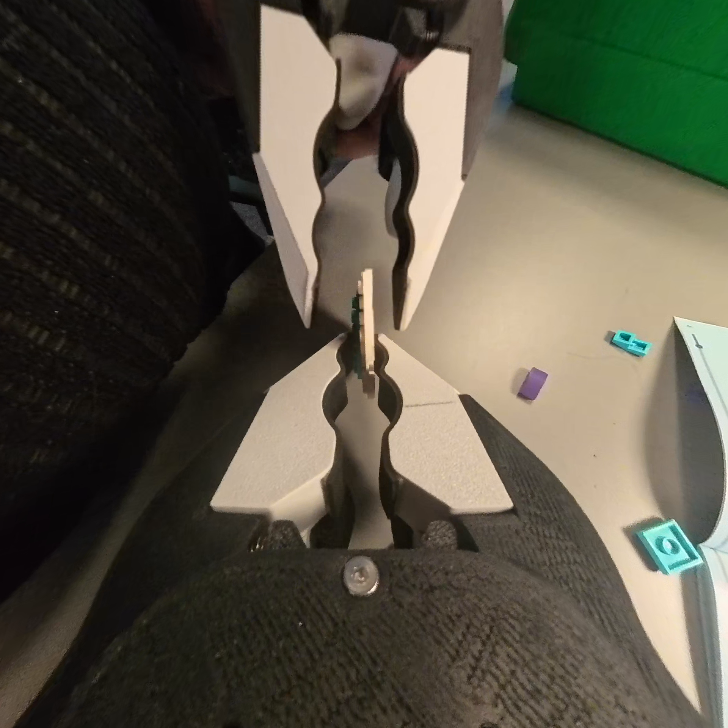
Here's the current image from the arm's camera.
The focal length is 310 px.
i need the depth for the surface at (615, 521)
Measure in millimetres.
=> 134 mm
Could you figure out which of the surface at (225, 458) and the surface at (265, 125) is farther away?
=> the surface at (265, 125)
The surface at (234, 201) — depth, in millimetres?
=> 410 mm
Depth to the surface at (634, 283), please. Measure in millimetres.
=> 187 mm
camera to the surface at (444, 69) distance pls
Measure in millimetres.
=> 110 mm
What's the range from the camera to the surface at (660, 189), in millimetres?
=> 220 mm
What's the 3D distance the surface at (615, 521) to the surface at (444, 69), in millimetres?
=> 194 mm
